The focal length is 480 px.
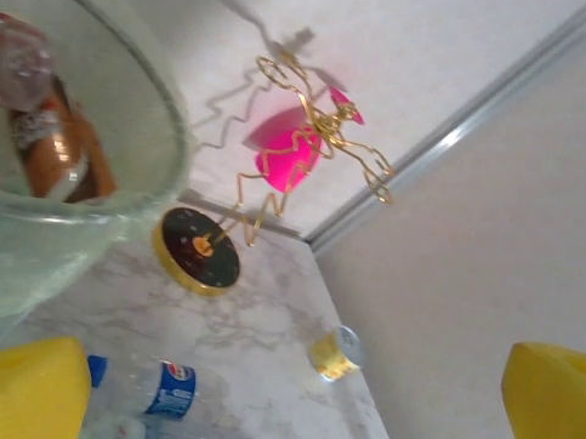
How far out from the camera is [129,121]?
0.386 metres

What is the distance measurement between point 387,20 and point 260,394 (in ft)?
1.840

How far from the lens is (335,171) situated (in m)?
0.933

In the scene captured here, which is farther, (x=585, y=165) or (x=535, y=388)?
(x=585, y=165)

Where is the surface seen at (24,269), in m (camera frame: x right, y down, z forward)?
(-0.135, 0.025, 0.237)

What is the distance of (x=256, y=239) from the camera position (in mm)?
903

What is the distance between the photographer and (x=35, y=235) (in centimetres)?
22.0

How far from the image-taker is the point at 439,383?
33.47 inches

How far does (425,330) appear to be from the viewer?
89.3cm

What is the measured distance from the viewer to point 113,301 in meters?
0.578

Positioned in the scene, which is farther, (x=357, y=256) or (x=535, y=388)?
(x=357, y=256)

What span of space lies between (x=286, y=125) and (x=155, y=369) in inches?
17.54

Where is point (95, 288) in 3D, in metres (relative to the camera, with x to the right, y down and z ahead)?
(-0.239, 0.083, 0.571)

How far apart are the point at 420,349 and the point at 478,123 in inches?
17.52

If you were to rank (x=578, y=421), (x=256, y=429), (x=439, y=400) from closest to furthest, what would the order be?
(x=578, y=421) < (x=256, y=429) < (x=439, y=400)

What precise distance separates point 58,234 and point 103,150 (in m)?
0.171

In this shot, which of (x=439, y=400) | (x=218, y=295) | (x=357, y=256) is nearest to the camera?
(x=218, y=295)

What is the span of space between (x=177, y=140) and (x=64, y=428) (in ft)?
0.966

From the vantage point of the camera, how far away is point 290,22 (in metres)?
0.628

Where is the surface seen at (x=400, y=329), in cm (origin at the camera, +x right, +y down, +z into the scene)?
(21.0, 21.4, 92.5)

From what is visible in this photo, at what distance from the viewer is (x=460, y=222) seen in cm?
89.7

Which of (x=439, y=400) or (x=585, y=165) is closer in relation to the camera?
(x=585, y=165)

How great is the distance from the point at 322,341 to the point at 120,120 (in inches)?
21.13
